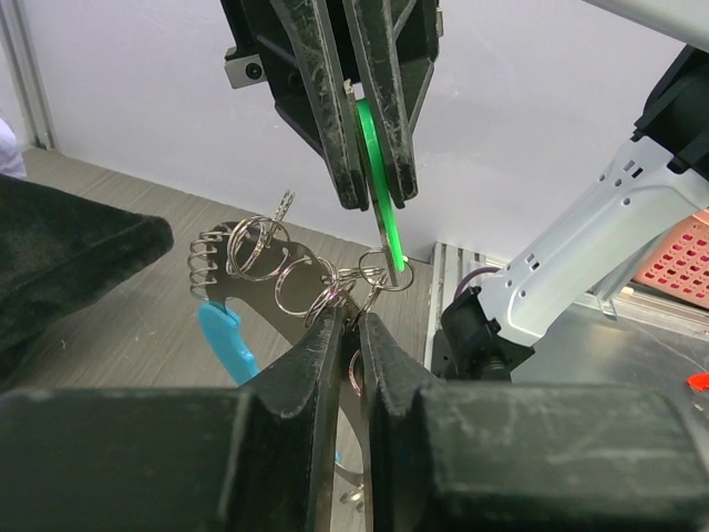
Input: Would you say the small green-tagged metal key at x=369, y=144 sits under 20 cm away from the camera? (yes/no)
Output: Yes
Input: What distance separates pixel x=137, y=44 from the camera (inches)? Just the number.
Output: 25.5
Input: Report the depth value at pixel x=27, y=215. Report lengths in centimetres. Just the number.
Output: 35.4
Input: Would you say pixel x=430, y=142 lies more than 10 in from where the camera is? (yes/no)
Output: Yes
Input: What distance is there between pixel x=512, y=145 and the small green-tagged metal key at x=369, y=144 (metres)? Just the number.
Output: 0.611
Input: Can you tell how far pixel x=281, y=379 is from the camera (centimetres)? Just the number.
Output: 8.4
